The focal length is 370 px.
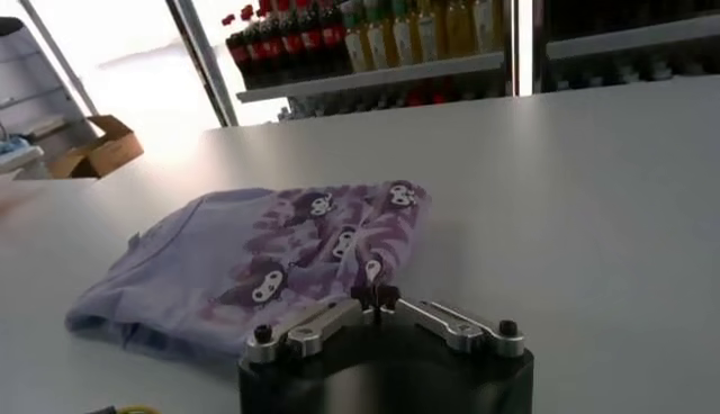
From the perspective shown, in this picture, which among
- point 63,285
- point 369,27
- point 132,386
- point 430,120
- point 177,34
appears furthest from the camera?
point 177,34

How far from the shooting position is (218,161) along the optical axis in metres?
0.590

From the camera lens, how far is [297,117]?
1.369 metres

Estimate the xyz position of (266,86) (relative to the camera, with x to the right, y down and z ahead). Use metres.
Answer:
(-0.336, -0.430, 1.275)

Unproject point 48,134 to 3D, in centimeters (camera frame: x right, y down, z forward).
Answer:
(-221.7, -54.2, 260.1)

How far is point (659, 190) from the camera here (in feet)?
0.969

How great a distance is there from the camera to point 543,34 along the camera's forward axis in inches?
33.86

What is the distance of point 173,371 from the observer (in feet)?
0.877

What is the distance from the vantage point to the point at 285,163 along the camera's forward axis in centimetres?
51.8

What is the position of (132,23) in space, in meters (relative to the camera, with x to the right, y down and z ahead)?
(-1.310, -1.064, 2.088)

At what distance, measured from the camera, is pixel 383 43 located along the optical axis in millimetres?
1052

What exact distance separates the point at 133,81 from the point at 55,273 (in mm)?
2395

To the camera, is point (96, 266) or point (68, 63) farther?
point (68, 63)

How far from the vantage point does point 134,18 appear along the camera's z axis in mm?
2066

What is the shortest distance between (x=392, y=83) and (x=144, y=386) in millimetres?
1226

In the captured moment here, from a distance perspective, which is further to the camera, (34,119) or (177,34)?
(34,119)

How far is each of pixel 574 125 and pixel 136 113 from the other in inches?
110.73

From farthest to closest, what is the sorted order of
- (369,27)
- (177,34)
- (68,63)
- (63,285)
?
(68,63) > (177,34) > (369,27) > (63,285)

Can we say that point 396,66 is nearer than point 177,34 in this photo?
Yes

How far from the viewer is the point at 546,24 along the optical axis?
877 mm

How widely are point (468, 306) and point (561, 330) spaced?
0.186 ft

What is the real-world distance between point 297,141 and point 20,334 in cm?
38.7

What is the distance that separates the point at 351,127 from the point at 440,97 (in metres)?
0.670
